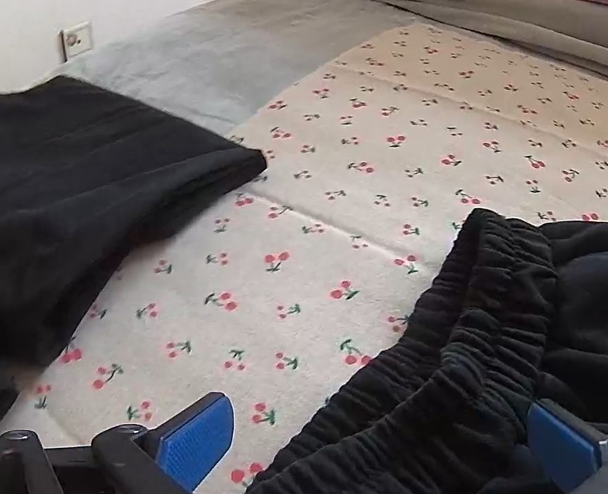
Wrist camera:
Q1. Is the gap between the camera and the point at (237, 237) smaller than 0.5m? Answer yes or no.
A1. yes

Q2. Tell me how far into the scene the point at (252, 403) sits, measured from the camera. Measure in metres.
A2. From the viewpoint of this photo, the point at (252, 403) is 0.216m away.

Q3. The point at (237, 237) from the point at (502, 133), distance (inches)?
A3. The distance of the point at (237, 237) from the point at (502, 133) is about 8.6in.

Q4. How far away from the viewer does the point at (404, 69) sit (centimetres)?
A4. The depth of the point at (404, 69) is 44.9cm.

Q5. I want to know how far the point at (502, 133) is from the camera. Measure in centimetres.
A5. The range from the camera to the point at (502, 133) is 36.7cm.

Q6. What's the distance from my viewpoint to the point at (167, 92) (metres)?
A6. The distance between the lens and the point at (167, 92) is 0.429m.

